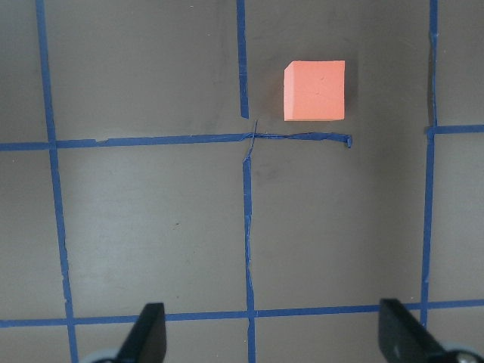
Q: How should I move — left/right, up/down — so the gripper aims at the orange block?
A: Right by 6.2 cm, then up by 14.2 cm
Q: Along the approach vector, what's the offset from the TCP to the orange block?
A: 23.8 cm
